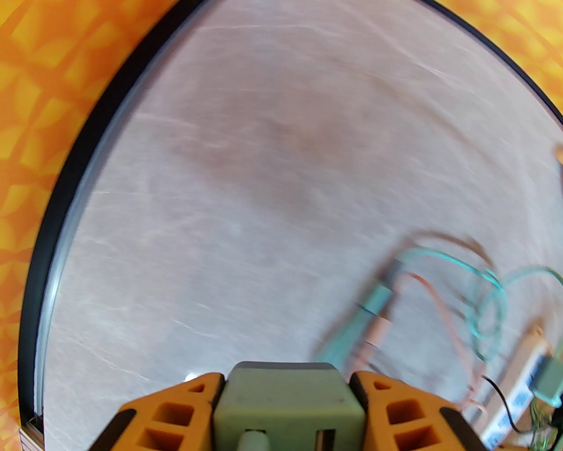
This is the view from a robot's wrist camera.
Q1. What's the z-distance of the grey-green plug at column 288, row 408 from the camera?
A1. That's 6.4 centimeters.

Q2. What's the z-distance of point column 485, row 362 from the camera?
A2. That's 20.7 centimeters.

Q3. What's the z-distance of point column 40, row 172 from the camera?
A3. That's 18.4 centimeters.

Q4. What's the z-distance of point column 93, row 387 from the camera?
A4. That's 20.2 centimeters.

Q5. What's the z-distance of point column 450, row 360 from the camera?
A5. That's 20.5 centimeters.

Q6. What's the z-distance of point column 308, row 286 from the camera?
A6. That's 20.4 centimeters.

